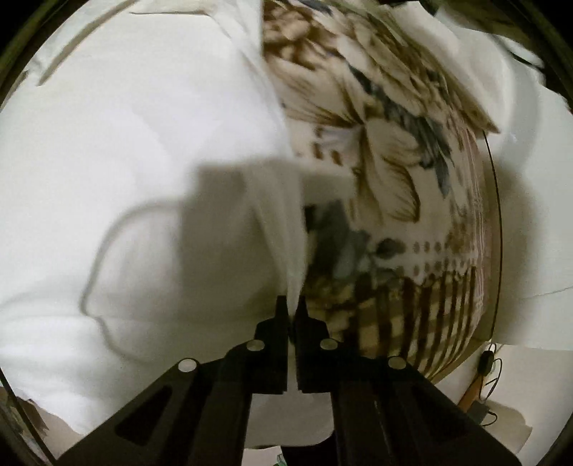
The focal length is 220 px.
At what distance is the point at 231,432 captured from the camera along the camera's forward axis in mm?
40

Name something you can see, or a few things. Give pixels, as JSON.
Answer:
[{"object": "white garment", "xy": [136, 172]}]

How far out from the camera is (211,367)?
70 millimetres

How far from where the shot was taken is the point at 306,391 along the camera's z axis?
6.7 centimetres
